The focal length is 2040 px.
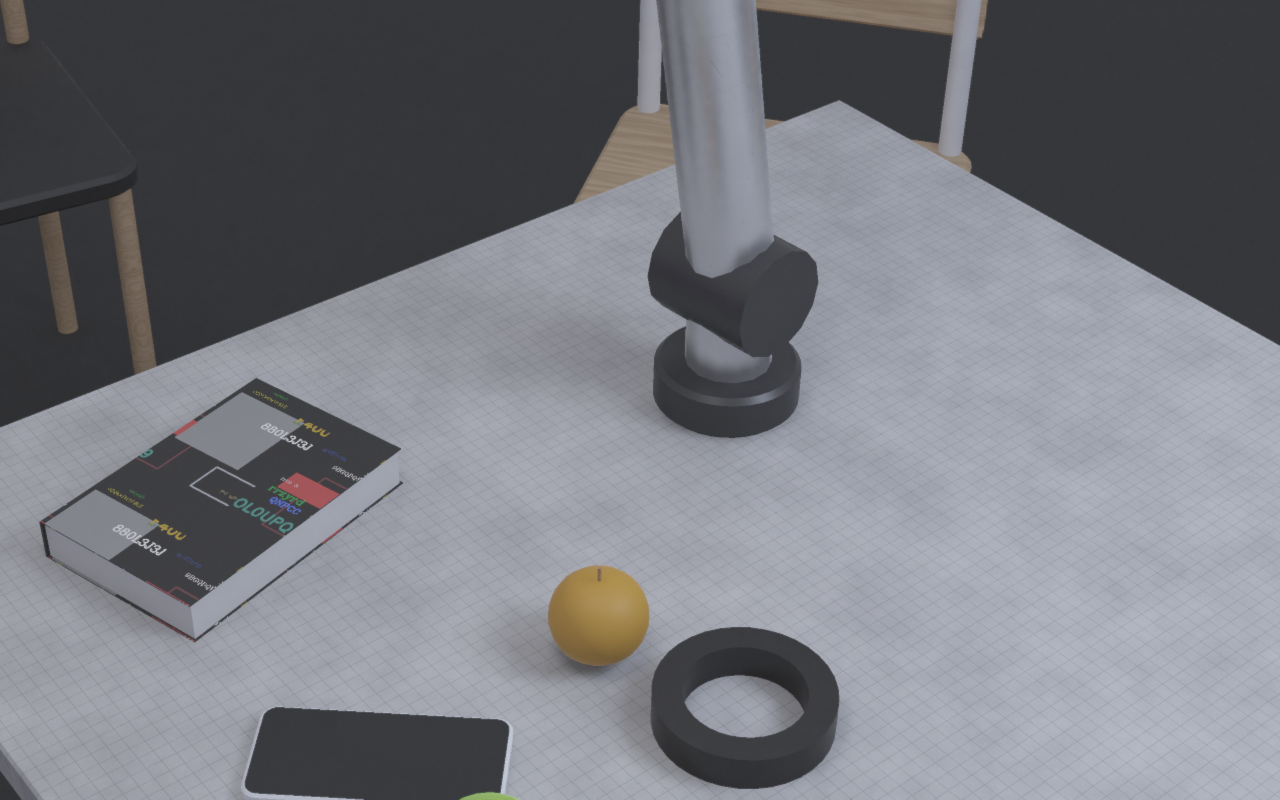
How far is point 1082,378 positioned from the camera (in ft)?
5.01

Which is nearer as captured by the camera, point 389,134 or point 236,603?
point 236,603

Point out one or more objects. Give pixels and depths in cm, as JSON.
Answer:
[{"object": "book", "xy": [222, 507], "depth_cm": 133.5}]

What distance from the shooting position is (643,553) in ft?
4.45

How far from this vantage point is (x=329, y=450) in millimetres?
1386

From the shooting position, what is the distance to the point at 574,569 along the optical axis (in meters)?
1.34

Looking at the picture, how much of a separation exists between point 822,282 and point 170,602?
603mm

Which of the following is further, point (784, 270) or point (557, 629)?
point (784, 270)

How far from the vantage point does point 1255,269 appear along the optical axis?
3158mm

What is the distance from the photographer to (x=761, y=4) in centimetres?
244.9

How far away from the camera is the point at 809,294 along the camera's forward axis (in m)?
1.44

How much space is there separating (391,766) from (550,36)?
269.9 cm

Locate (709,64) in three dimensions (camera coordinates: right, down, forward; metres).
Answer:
(0.043, -0.209, 1.274)

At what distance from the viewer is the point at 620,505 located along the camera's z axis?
1395 mm

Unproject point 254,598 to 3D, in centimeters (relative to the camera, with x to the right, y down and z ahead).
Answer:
(-24.7, 12.7, 131.0)

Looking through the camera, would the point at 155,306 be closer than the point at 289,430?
No

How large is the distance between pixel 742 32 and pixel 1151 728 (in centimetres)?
49.4

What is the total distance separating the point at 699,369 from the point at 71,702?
1.608ft
